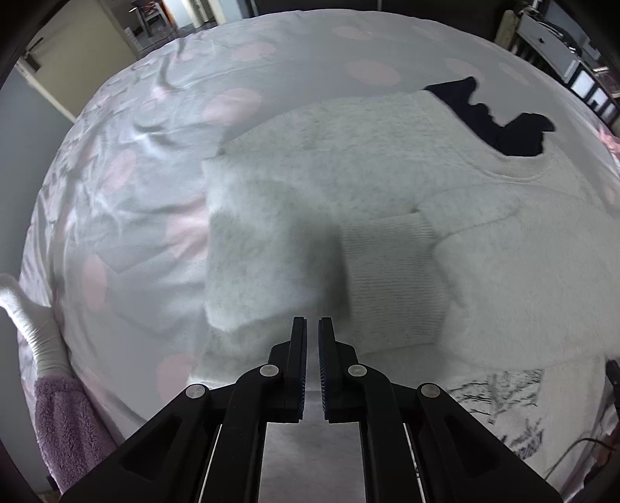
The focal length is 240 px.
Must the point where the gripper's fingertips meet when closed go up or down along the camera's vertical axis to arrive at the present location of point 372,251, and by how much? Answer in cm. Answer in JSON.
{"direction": "up", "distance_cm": 4.2}

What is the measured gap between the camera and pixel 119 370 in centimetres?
18.0

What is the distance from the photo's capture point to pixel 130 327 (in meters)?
0.188

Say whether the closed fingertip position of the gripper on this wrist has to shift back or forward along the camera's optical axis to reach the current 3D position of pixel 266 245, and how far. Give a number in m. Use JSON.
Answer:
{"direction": "forward", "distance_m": 0.023}

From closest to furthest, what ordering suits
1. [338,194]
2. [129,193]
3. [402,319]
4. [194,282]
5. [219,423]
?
[219,423], [402,319], [338,194], [194,282], [129,193]

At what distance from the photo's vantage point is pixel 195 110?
0.785 feet

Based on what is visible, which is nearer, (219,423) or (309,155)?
(219,423)

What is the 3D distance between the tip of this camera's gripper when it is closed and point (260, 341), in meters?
0.035

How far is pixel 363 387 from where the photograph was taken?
0.227 ft

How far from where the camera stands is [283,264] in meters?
0.149

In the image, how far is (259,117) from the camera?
220 millimetres

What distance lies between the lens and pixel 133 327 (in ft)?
0.615

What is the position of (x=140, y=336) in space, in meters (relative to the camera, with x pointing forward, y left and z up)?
(0.185, 0.168, -0.072)

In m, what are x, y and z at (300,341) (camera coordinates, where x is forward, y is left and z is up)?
(0.096, 0.004, -0.033)

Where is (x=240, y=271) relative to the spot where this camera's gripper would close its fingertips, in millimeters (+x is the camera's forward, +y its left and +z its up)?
(23, 46, 29)

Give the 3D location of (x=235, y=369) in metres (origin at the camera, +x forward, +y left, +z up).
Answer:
(0.138, 0.048, -0.069)

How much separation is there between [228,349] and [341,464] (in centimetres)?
12.8

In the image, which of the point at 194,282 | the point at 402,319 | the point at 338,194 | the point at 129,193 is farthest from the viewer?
the point at 129,193

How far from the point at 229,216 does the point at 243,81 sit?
0.728 ft

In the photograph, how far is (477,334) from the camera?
0.384 feet

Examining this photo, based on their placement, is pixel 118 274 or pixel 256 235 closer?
pixel 256 235

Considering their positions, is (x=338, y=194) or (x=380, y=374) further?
(x=338, y=194)

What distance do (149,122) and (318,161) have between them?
29.6cm

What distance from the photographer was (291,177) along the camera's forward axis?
16.1 centimetres

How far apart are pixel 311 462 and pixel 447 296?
15.8cm

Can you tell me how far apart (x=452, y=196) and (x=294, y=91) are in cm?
20.8

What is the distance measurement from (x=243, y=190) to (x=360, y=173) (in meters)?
0.084
